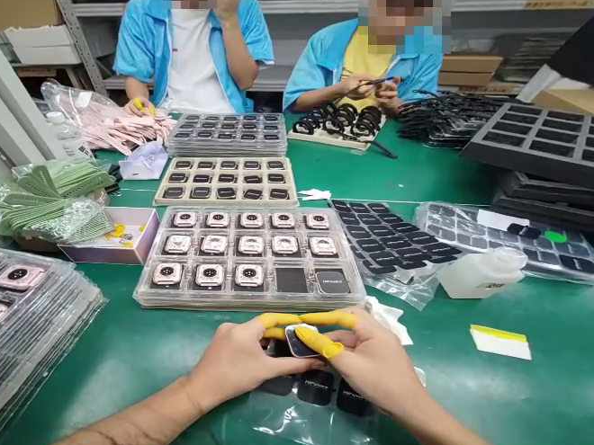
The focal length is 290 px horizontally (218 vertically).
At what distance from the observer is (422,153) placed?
872 millimetres

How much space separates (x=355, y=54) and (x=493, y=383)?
1.138 meters

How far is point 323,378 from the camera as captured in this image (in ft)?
1.076

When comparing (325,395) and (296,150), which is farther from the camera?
(296,150)

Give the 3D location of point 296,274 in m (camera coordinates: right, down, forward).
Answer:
(-0.003, 0.097, 0.407)

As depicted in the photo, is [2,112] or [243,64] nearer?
[2,112]

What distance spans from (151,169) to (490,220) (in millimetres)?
684

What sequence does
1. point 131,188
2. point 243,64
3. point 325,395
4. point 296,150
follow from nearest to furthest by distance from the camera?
point 325,395
point 131,188
point 296,150
point 243,64

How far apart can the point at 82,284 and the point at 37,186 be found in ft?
0.685

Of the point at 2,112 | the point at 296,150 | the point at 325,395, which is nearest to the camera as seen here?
the point at 325,395

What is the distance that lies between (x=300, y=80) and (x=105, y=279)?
3.531ft

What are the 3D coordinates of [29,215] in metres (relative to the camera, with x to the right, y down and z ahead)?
(-0.373, -0.015, 0.331)

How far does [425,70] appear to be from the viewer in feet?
3.589

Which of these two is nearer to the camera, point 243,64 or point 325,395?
point 325,395

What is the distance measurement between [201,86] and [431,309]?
1.135 meters

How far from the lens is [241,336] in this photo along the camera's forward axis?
0.281m

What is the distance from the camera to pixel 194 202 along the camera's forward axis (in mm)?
552

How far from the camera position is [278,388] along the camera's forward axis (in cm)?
31.0

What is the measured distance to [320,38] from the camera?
3.358 feet

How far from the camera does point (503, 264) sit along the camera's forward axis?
0.425 metres

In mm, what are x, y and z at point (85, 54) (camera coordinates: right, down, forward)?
(-1193, -1264, 1493)

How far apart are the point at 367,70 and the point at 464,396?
1147mm

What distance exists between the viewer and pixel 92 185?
43.3 cm
